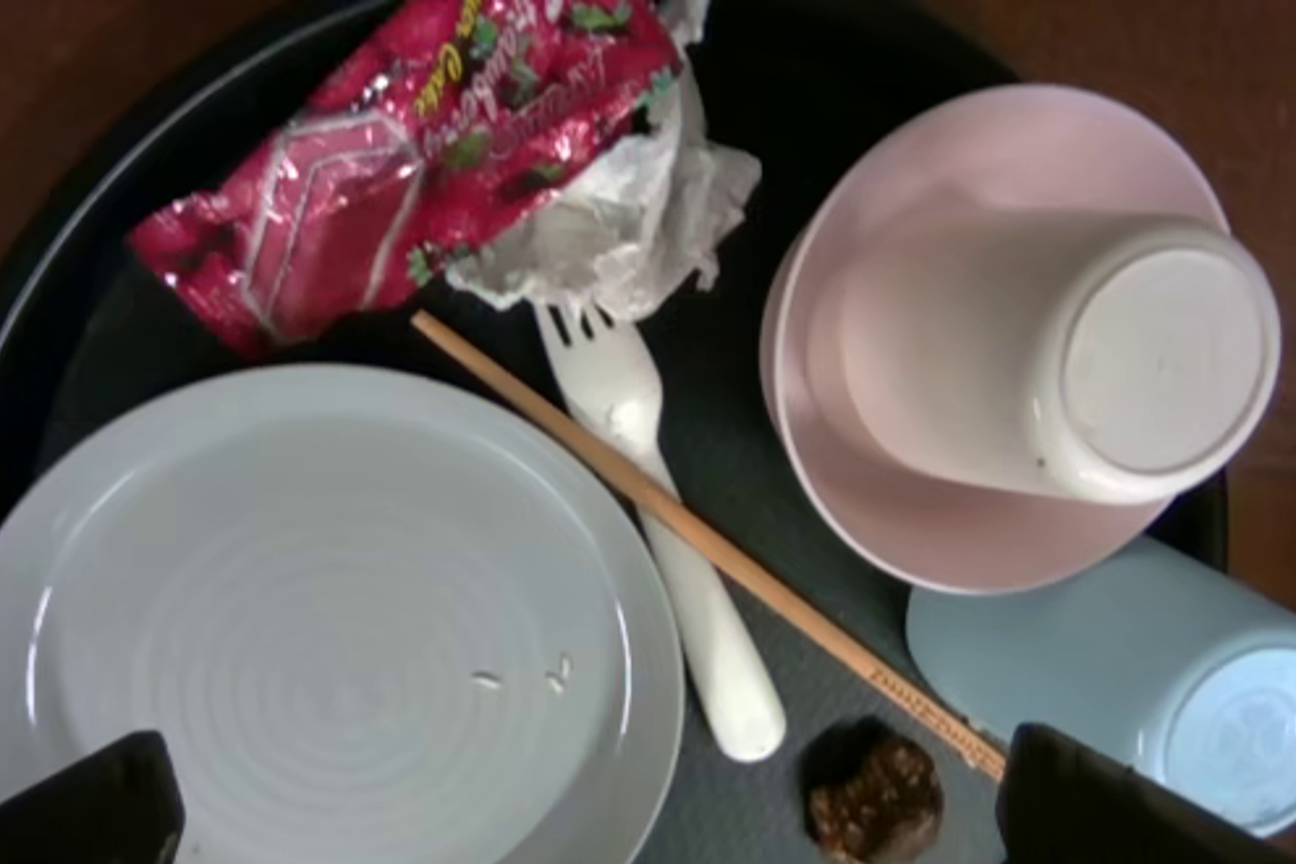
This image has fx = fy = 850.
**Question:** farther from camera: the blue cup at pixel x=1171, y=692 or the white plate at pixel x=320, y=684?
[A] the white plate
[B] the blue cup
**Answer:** [A]

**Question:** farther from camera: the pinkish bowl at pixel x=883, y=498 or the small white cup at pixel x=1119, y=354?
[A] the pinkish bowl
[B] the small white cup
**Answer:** [A]

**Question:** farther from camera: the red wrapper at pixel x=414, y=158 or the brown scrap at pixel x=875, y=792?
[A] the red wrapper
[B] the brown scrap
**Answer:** [B]

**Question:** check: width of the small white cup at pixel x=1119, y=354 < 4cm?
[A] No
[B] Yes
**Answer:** [A]

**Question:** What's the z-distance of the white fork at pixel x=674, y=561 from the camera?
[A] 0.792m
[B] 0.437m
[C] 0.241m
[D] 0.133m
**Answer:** [C]

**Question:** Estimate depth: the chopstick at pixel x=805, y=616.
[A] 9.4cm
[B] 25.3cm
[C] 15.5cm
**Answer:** [B]

